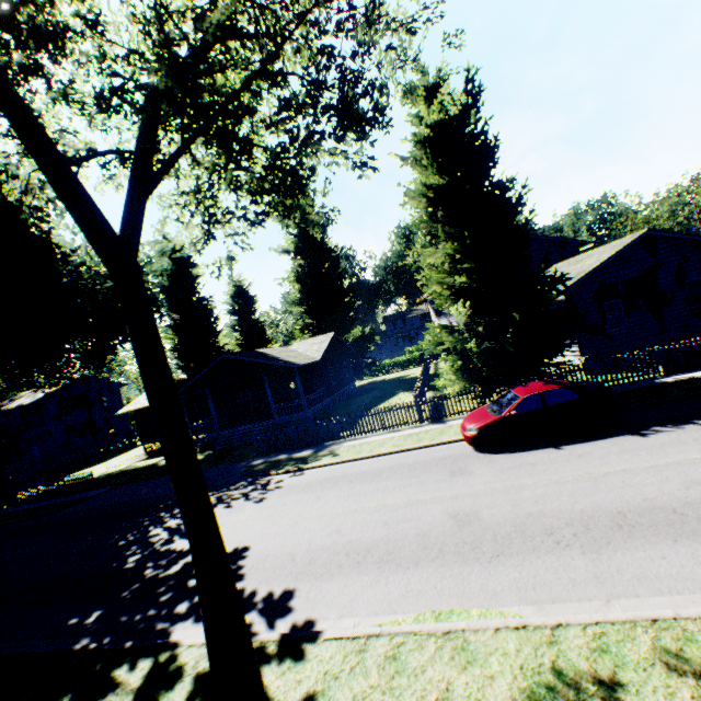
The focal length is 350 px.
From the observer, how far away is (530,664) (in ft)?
14.5

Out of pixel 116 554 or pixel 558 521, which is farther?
pixel 116 554

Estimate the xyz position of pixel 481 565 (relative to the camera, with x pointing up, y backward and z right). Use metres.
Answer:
(-4.03, -6.56, 2.45)

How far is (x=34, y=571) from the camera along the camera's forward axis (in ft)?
39.4

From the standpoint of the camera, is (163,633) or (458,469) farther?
(458,469)

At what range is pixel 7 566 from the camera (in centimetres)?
1313

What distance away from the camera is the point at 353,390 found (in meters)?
38.4

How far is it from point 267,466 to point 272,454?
91.3 inches

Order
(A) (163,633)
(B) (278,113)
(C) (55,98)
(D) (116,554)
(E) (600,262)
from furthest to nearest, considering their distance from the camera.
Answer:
(E) (600,262), (D) (116,554), (C) (55,98), (A) (163,633), (B) (278,113)

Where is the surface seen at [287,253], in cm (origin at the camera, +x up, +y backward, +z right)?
(1185, -4284, -770)

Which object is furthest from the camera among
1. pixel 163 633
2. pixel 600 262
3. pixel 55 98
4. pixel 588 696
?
pixel 600 262

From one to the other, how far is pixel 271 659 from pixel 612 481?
26.3 ft

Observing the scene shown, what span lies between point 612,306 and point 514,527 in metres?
27.0

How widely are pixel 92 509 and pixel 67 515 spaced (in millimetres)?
1602

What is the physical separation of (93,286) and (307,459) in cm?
2498

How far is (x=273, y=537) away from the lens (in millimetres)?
9859

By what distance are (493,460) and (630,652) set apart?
690 cm

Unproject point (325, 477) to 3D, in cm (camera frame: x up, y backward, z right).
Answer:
(-495, -1370, -96)

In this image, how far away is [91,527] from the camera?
1518cm

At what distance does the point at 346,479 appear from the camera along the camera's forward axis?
42.2 feet

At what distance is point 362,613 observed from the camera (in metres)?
6.16

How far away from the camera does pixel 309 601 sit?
6828 millimetres

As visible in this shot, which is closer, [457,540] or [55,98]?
[457,540]
